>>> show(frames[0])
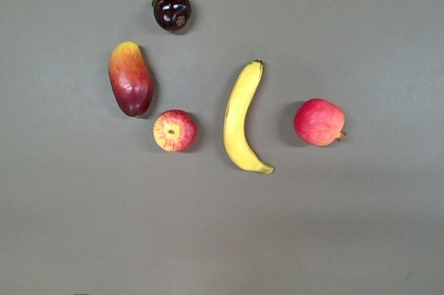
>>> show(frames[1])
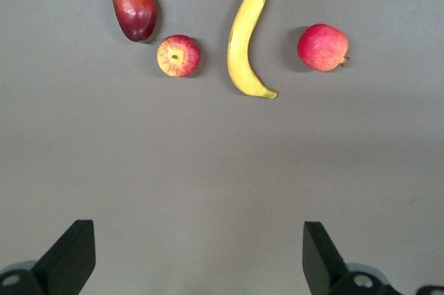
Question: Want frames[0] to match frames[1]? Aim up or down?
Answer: Down

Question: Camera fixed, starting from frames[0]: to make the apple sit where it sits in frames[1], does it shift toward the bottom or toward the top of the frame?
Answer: Toward the top

